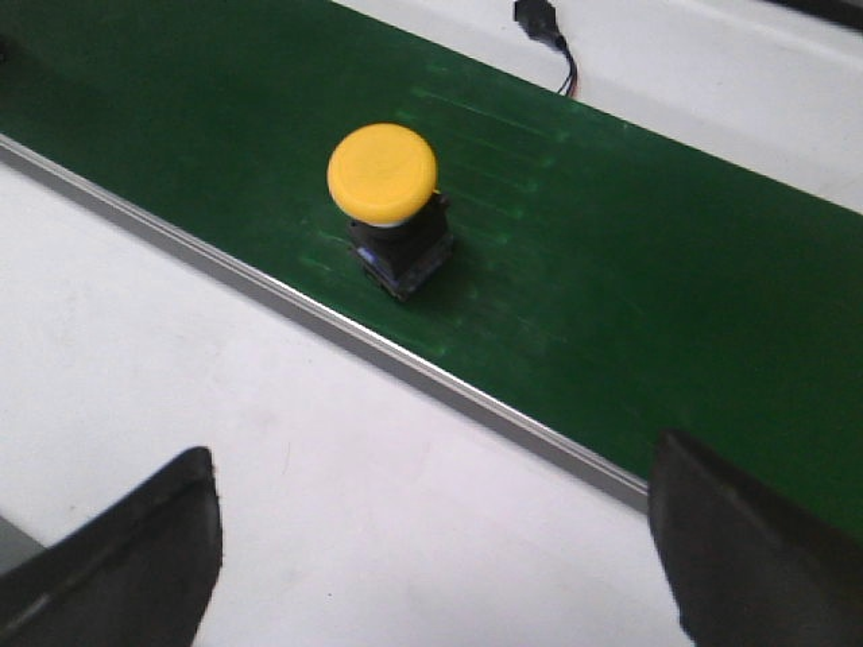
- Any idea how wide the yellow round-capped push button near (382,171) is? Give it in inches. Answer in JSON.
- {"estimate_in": 1.4}
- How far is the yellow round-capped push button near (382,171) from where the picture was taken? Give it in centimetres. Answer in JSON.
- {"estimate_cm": 22.0}
